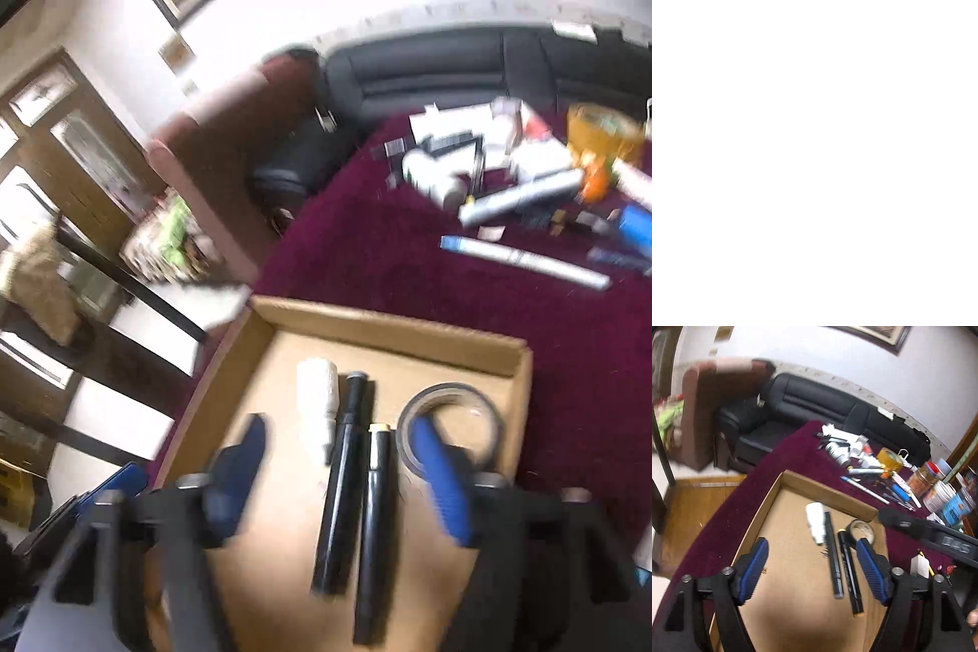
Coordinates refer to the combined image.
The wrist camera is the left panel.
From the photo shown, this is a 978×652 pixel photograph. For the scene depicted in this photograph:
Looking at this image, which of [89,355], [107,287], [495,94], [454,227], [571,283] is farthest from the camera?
[107,287]

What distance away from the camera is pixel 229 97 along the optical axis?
0.93 metres

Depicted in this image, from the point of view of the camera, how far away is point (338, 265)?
0.28 m

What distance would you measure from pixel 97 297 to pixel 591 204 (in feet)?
10.14

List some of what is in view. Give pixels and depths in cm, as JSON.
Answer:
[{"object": "white bottle", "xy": [318, 406], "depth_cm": 18.7}, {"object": "shallow cardboard box", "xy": [386, 321], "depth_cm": 18.4}]

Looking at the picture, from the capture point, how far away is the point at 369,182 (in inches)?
13.18

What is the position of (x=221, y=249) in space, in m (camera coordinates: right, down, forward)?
(-0.485, -0.353, 1.334)

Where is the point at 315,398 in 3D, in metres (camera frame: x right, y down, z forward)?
(-0.007, 0.045, 0.190)

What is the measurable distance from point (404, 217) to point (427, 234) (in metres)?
0.04

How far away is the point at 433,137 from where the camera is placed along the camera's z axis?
13.16 inches

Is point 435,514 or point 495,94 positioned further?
point 495,94

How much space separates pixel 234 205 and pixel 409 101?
0.83 m

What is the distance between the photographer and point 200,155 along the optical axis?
3.081ft

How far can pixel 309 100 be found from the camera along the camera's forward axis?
120.5cm

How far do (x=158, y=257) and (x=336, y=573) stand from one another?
6.291ft

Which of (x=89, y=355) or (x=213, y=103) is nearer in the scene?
(x=89, y=355)

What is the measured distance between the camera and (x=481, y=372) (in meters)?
0.17

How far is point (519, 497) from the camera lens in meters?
0.06
